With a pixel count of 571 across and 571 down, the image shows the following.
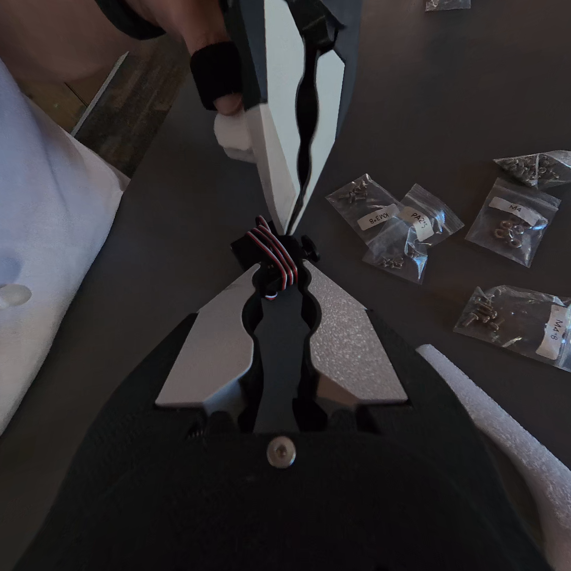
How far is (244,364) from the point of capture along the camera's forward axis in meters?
0.074

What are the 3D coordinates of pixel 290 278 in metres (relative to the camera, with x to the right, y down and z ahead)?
(0.003, -0.004, 0.153)

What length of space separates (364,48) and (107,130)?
2443 millimetres

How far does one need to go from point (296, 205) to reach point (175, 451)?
0.405ft

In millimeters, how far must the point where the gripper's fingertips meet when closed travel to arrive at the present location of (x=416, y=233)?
92

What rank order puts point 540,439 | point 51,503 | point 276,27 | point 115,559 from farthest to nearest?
1. point 51,503
2. point 540,439
3. point 276,27
4. point 115,559

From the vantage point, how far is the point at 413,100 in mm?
212

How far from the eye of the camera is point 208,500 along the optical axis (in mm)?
44

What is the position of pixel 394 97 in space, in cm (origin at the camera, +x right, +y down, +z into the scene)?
(9.9, -16.9, 21.6)

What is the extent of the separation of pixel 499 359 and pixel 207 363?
0.543 feet

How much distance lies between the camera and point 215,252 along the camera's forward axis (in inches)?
7.49

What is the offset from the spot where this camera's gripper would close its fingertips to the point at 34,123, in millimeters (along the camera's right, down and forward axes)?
(-174, -100, 14)

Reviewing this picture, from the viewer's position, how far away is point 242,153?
14.1 cm

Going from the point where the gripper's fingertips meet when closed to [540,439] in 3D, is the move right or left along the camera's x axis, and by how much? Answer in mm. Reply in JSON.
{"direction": "right", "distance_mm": 137}

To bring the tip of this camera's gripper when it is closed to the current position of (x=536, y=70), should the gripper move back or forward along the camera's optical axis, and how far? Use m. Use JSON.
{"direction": "forward", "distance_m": 0.051}

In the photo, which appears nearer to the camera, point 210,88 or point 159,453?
point 159,453

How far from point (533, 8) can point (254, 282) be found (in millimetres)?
379

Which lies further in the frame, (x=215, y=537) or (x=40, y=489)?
(x=40, y=489)

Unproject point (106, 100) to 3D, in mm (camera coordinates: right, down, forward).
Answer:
(-1503, -1554, 2017)

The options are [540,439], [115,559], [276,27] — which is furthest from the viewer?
[540,439]

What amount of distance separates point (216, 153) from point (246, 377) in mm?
221

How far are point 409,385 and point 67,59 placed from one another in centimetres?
33.7

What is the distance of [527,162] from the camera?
174mm

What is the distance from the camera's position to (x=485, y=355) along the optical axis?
0.143 m

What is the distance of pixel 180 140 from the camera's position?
0.236 metres

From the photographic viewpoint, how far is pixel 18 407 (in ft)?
0.560
